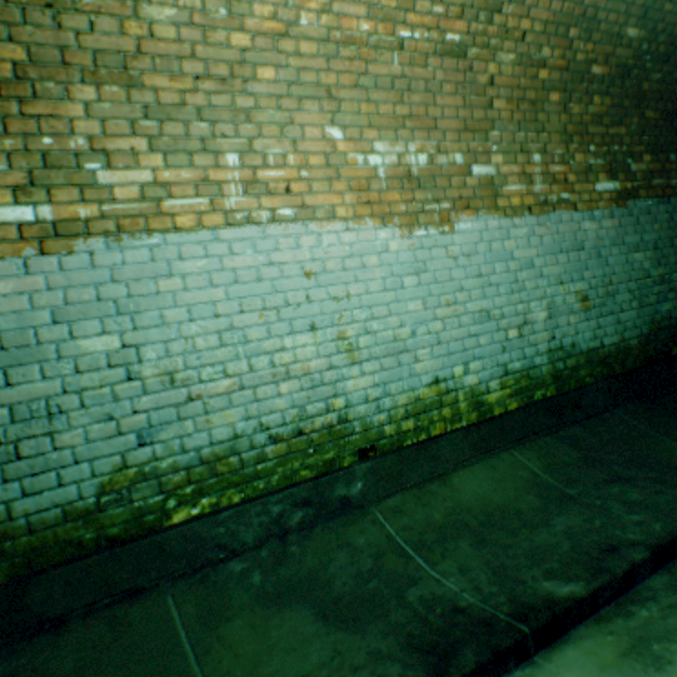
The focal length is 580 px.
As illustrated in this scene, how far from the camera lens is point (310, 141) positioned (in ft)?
12.9

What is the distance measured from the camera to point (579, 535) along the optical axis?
343cm

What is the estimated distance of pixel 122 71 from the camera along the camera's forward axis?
3331 mm

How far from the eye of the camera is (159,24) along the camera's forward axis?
11.0ft

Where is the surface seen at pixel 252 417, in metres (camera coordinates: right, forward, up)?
(-0.51, 3.69, -0.47)

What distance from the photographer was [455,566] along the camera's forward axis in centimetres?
331

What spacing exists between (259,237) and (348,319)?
82cm

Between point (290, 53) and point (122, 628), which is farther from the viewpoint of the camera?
point (290, 53)

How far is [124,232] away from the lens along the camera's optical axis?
339cm

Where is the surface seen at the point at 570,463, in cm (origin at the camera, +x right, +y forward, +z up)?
(173, 427, -91)

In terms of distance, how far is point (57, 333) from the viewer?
3231 millimetres

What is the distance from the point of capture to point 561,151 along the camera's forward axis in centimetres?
512

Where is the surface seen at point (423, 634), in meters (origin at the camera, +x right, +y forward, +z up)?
(0.41, 2.81, -1.36)

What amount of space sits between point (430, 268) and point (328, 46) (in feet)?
5.71

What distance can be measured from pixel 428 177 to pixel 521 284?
1.25 metres

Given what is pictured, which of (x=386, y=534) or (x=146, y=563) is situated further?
(x=386, y=534)

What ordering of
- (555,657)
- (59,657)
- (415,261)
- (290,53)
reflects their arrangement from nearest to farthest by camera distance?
1. (555,657)
2. (59,657)
3. (290,53)
4. (415,261)

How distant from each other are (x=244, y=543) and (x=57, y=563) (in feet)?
3.08

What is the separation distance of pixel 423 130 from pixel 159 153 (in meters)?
2.01

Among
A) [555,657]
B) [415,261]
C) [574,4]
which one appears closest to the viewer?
[555,657]

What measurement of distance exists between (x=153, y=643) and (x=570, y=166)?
485 cm

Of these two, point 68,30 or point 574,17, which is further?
point 574,17

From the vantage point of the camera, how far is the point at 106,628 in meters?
2.99
